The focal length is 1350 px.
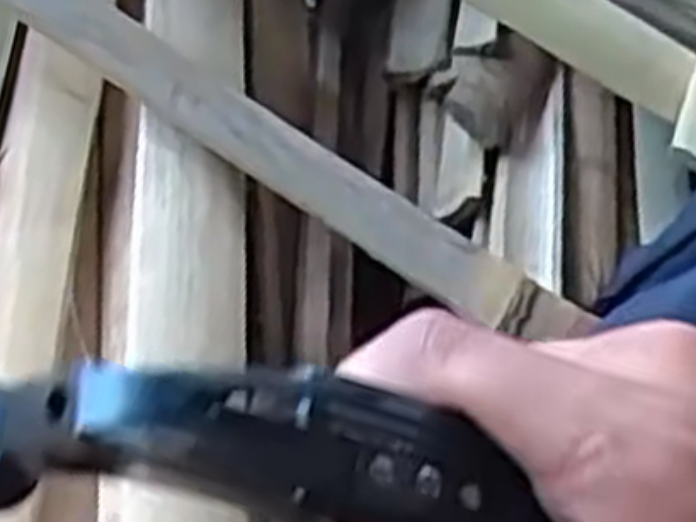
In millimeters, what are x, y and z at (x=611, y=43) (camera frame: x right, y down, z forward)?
(84, -70, 439)

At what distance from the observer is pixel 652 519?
222mm

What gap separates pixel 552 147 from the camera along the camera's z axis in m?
0.484

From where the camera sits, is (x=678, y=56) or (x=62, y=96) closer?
(x=62, y=96)

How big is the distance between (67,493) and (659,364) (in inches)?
6.23

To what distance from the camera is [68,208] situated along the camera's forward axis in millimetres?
378

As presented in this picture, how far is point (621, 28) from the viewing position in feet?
1.457

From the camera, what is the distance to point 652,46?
44.4 cm

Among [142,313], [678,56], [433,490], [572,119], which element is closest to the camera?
[433,490]

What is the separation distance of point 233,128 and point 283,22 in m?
0.137

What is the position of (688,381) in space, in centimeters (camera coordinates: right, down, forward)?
(5.9, 2.1, 23.8)

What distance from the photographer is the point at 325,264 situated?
1.404ft

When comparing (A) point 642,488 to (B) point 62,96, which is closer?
(A) point 642,488

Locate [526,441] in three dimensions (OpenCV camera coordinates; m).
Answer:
(0.030, 0.030, 0.228)

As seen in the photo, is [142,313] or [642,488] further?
[142,313]

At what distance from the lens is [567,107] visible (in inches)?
19.27

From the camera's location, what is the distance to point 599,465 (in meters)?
0.222

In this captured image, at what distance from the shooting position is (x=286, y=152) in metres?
0.391

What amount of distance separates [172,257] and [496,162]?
153 millimetres

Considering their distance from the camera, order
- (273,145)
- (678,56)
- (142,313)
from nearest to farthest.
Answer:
(142,313)
(273,145)
(678,56)

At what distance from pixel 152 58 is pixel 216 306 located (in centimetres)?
7.8

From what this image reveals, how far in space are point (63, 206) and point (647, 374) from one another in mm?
195

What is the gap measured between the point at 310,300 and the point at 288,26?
5.26 inches
